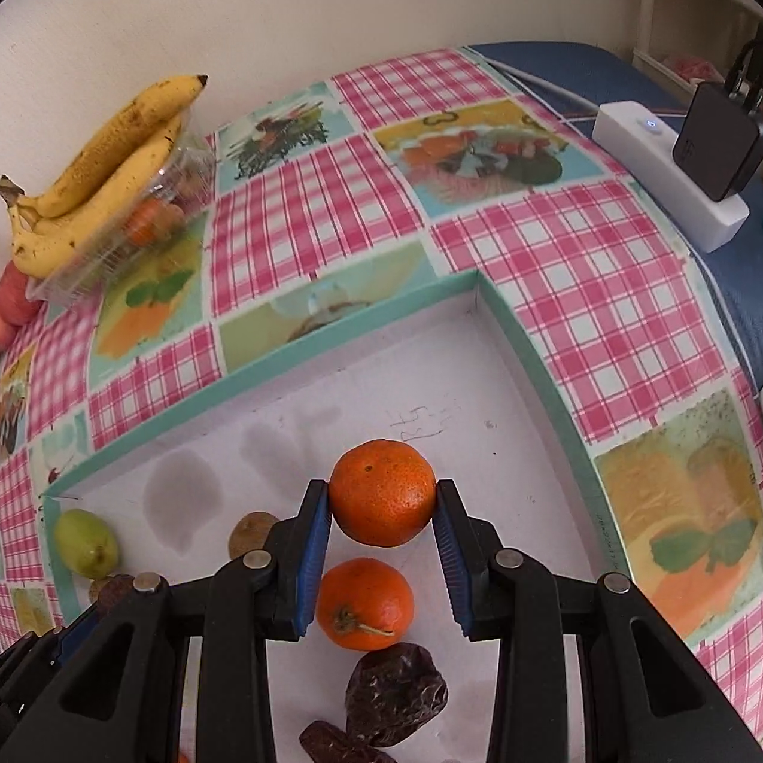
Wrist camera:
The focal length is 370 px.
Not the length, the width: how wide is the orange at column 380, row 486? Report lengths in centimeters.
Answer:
3
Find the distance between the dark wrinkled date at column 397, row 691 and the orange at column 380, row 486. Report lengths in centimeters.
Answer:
7
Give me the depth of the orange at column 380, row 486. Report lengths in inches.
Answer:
4
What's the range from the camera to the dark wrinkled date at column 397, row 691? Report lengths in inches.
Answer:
4
